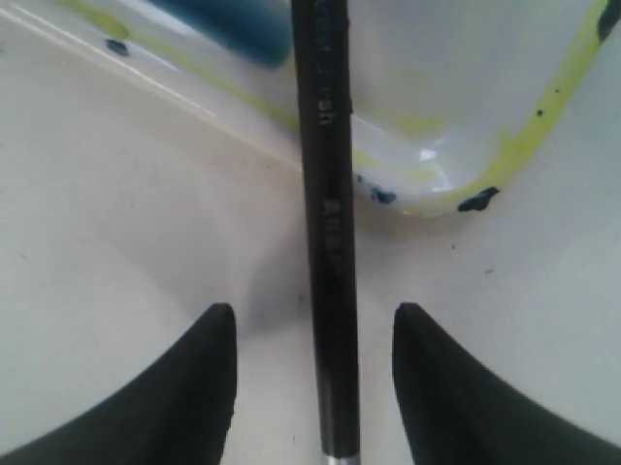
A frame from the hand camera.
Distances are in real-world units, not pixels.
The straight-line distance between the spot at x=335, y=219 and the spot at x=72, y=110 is 6.4 centimeters.
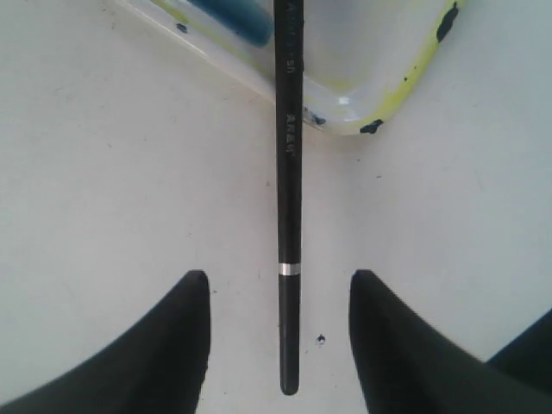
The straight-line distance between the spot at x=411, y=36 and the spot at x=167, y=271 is 14.7 centimeters.
